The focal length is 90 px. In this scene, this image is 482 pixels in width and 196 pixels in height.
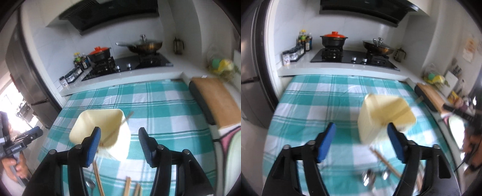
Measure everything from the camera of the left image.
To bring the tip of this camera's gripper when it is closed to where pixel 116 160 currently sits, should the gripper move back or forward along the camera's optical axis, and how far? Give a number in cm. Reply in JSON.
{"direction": "forward", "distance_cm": 13.9}

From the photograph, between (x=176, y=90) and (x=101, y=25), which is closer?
(x=176, y=90)

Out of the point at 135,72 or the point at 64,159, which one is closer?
the point at 64,159

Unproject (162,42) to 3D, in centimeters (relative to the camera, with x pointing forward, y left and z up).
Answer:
(55.9, -34.4, 48.9)

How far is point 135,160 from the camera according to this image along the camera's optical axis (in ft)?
0.857

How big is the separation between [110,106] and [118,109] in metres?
0.220

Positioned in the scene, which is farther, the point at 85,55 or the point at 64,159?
the point at 85,55

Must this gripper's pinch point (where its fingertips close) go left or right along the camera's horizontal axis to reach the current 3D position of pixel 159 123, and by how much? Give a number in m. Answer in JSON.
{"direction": "right", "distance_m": 0.162}

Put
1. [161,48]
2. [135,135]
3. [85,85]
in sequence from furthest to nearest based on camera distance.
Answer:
[161,48]
[85,85]
[135,135]

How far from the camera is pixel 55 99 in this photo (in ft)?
2.437

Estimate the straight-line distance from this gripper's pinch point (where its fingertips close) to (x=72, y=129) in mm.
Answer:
209

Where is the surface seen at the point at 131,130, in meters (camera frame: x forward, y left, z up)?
(0.353, -0.049, -0.103)

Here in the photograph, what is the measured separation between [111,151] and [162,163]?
0.572 ft

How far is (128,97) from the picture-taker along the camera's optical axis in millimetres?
509

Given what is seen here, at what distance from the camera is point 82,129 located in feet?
0.989

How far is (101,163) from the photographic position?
27.9 cm

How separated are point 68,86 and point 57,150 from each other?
2.031ft

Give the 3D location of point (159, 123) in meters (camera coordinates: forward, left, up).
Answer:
(0.334, -0.163, -0.077)

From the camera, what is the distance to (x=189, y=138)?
24.4 cm

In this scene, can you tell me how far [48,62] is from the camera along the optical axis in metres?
0.613

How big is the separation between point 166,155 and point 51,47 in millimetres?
1090

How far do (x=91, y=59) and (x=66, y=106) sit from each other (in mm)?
482

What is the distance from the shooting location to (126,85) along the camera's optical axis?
0.592 meters

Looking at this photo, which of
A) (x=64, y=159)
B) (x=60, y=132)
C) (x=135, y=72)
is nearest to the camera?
(x=64, y=159)

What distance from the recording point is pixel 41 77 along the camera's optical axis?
22.73 inches

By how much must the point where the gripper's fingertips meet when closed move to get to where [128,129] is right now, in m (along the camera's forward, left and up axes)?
(0.175, -0.032, -0.050)

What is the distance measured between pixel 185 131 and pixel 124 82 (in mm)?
460
